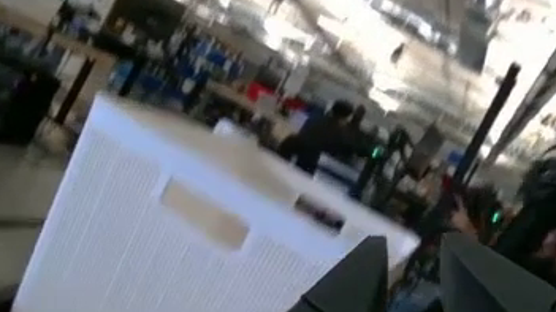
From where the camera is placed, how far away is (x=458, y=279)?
84 mm

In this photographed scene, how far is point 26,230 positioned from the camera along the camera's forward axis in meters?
2.69

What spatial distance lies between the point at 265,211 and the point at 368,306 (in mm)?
326

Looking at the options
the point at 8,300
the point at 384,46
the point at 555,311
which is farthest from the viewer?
the point at 384,46

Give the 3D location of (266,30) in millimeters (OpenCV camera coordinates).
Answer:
(-95, -1313, 5508)

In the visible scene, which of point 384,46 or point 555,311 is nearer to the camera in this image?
point 555,311

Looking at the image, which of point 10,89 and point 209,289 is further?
point 10,89

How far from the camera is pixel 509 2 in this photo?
13.180 feet

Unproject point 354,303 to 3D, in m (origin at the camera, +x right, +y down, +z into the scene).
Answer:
(0.011, 0.021, 0.071)

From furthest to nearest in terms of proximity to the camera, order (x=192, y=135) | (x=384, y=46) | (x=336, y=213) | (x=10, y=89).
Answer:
(x=384, y=46), (x=10, y=89), (x=336, y=213), (x=192, y=135)

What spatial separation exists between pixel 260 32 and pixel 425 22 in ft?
5.63

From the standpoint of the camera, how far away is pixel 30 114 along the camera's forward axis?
373.6 cm

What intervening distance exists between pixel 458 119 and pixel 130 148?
16.391 feet

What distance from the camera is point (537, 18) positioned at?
3909 mm

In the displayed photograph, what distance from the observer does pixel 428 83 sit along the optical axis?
516.9 cm

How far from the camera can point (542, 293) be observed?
70 mm

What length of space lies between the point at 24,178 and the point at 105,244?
319.8 cm

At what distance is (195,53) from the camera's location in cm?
507.5

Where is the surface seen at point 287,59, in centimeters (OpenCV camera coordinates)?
(11.9, -100.9, 545.2)

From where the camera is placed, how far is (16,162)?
358.3cm

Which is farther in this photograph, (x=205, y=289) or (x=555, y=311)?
(x=205, y=289)

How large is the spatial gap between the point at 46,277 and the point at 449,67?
511.0cm

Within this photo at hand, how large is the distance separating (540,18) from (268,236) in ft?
14.01
